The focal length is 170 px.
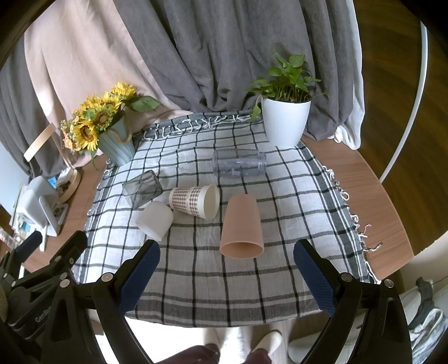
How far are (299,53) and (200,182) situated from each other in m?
0.462

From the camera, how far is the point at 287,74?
0.306 meters

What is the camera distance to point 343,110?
392 mm

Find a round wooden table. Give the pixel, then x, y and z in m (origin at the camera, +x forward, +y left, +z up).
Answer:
[372,196], at (0.339, -0.392, -0.010)

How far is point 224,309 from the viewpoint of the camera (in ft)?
0.802

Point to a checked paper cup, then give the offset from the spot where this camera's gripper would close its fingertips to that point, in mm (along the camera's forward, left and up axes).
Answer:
(196, 201), offset (191, 57, 20)

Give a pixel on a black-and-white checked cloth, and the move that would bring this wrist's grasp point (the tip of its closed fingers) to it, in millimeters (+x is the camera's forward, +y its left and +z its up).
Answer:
(252, 286), offset (136, -44, -125)

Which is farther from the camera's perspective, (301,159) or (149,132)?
(149,132)

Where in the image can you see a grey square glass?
[142, 188]

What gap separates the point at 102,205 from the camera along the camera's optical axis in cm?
42.4

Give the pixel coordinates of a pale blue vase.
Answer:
(118, 146)

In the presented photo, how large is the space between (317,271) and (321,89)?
52.1 cm

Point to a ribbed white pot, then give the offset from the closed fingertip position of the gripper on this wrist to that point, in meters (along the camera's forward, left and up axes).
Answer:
(286, 123), offset (0.278, -0.155, 0.217)

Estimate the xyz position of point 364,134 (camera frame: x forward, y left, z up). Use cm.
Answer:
(39.4, -44.1, 18.4)

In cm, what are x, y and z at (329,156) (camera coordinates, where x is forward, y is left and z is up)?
(44.7, -31.1, 11.0)

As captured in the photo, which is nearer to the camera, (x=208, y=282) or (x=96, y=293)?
(x=96, y=293)

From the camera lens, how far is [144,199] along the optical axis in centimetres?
39.8

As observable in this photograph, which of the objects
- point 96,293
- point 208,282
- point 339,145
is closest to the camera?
point 96,293

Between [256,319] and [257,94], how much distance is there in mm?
665

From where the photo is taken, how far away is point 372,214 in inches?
12.17

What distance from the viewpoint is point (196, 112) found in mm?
584

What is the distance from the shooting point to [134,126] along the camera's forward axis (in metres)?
0.556

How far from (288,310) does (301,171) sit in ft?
1.079
